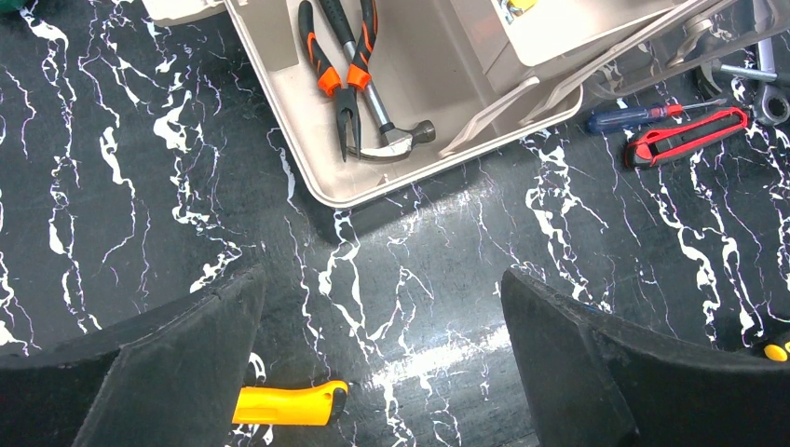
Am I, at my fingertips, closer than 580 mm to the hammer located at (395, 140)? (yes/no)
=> yes
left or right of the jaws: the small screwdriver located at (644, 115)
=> right
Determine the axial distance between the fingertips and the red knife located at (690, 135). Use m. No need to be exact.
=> 0.26 m
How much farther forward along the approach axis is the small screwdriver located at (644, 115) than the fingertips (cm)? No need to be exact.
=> 27 cm
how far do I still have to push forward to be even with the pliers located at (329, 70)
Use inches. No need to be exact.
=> 10 in
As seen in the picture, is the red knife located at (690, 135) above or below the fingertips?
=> above
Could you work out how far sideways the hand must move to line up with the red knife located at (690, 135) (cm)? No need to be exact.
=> right by 32 cm
